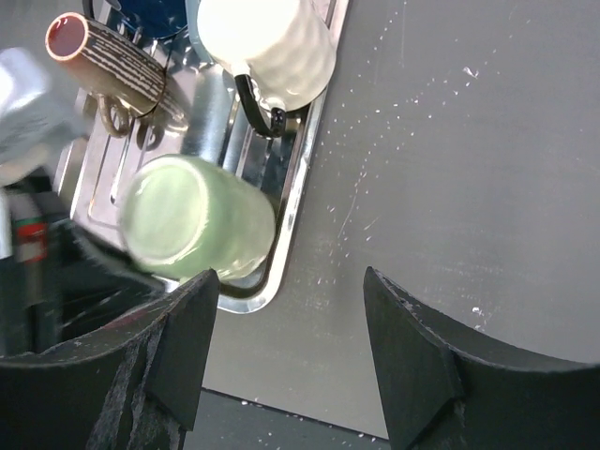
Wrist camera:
Operator: Which of the brown striped mug seen at 117,72 or the pale green ceramic mug seen at 192,219 has the larger y coordinate if y increases upward in the image?
[A] the brown striped mug
[B] the pale green ceramic mug
Robot: [A]
Operator: From the camera's view, which side of the brown striped mug seen at 117,72 faces away from the cream mug seen at 274,44, left or right, so a sideways reach there won't hit the cream mug seen at 274,44?
[A] left
[B] right
Robot: [A]
Operator: If each object's y is its pixel distance from the top edge of the image, which is nearer zero, the brown striped mug seen at 117,72 or the pale green ceramic mug seen at 192,219?
[A] the pale green ceramic mug
[B] the brown striped mug
Robot: [B]
Operator: If the robot turned its wrist camera as little as possible so that the pale green ceramic mug seen at 192,219 ended up dead centre, would it turn left or right?
[A] left
[B] right
Robot: [A]
